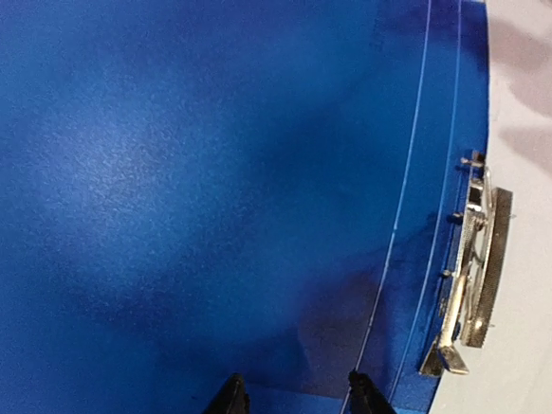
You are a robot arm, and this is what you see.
Where does the glossy blue folder lie vertically with respect to the gripper's line of approach, according to the wrist camera?
Up 4.7 cm
How far to the left or right of where the gripper is pointing is the glossy blue folder?
Left 3.1 cm
Does the TCP fall short of the glossy blue folder after 10 cm along its heading? (yes/no)
No
